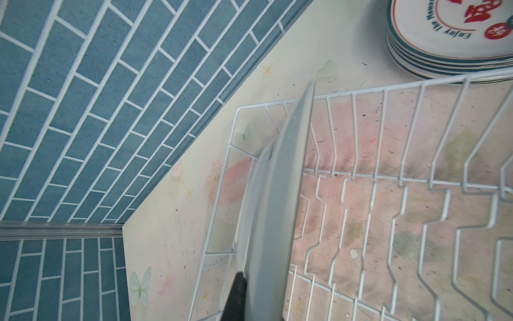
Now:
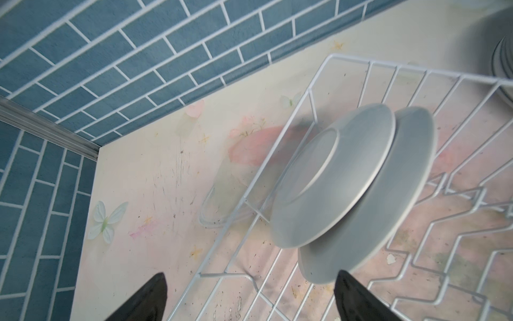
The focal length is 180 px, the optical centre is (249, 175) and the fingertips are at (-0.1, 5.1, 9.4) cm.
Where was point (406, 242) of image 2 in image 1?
[363, 233]
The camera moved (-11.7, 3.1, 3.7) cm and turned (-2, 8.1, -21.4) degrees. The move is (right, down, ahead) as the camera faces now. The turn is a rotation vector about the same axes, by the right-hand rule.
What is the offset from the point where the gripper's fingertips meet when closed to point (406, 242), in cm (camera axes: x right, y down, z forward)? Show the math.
Match in image 1: (363, 233)
Lens distortion: small
Without the rotation = (363, 233) rotated by (2, -8.1, 21.4) degrees = (305, 253)
Shift in x = 305 − 406 = -101 px
Pixels from centre = 305 − 249 = 56 px
Depth = (focal length × move right − pixels from centre × move ahead) ÷ shift = (180 × (-11.7) − 56 × 3.7) ÷ (-101) = (-2106 − 207.2) ÷ (-101) = -2313.2 ÷ (-101) = 22.9 cm
Right of the camera ≈ 20.1 cm
Down from the camera ≈ 8.0 cm
Offset = (right, down, depth) − fingertips = (20.1, 8.0, 22.9) − (-0.1, 5.1, 9.4) = (20.2, 2.9, 13.5) cm
Is that point where the fingertips would close? no
